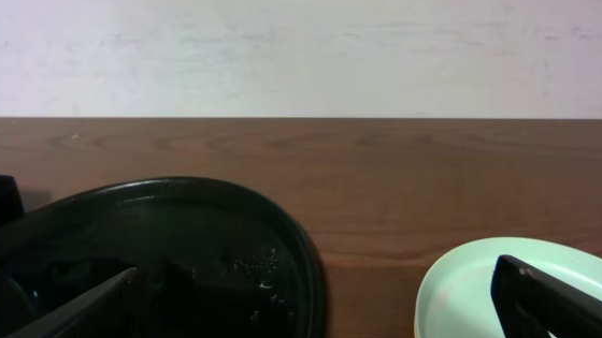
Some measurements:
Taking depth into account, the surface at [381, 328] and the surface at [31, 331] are 25 centimetres apart.
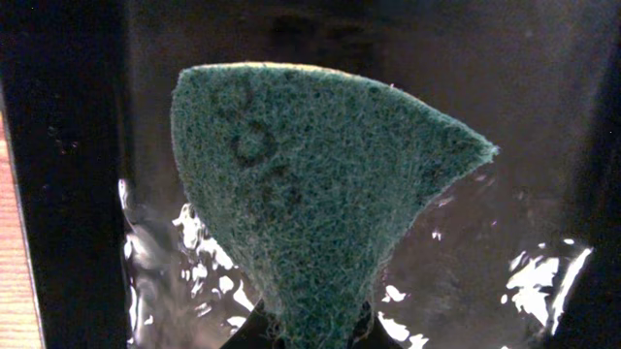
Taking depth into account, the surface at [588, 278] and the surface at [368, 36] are 13 centimetres apart.
